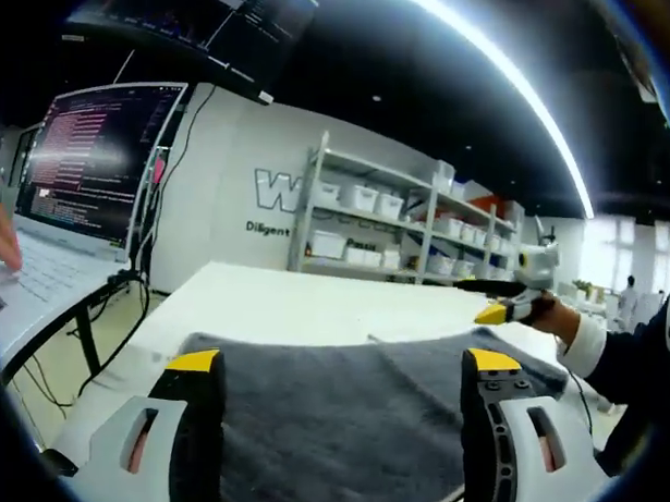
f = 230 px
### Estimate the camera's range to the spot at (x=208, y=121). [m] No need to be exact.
2.1 meters

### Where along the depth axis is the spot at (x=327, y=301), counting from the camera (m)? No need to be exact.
0.7 meters

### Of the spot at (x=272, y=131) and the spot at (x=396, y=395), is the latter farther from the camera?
no

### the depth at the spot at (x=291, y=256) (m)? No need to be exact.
2.8 meters

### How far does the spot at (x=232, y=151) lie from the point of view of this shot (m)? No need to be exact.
2.4 meters

